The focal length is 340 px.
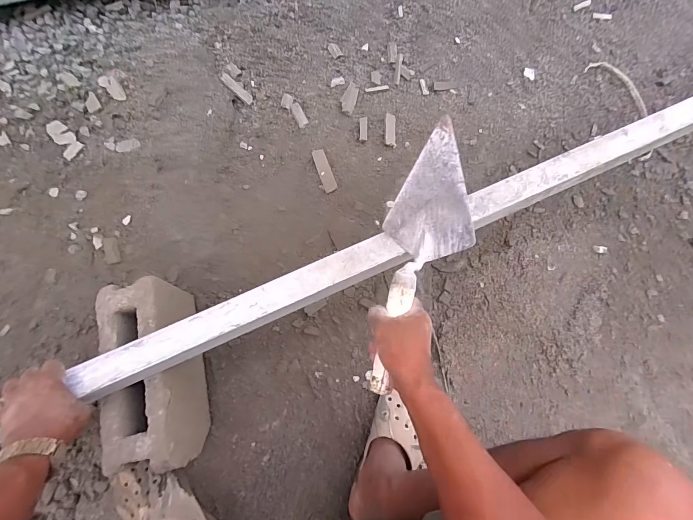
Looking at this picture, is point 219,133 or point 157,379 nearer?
point 157,379

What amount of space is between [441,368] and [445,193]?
0.40 meters

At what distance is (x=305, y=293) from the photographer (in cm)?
48.7

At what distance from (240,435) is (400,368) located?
1.496 feet

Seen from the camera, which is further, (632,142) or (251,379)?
(251,379)

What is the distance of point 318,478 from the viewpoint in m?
0.67

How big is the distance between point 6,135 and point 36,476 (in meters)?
0.81

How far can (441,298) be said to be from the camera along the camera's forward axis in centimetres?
76.0

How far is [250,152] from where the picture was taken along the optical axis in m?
0.85

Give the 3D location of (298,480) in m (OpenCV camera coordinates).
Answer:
(-0.092, 0.424, 0.665)

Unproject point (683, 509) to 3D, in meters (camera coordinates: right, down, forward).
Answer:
(0.300, 0.222, 0.307)

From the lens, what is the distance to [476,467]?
0.32 meters

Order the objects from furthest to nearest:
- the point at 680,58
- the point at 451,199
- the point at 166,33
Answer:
1. the point at 680,58
2. the point at 166,33
3. the point at 451,199

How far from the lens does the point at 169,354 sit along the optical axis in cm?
47.2

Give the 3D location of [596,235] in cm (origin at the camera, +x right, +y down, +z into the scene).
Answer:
(58.7, -5.8, 81.0)

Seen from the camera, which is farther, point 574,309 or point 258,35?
point 258,35

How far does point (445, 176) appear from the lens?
0.46 metres

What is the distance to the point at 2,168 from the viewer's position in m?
0.79

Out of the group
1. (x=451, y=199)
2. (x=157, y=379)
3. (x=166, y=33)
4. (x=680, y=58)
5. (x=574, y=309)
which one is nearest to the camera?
(x=451, y=199)

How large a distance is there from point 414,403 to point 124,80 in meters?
0.95

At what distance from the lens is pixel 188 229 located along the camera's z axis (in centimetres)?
77.9

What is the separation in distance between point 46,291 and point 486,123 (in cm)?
111.3

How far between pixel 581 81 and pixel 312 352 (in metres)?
1.02
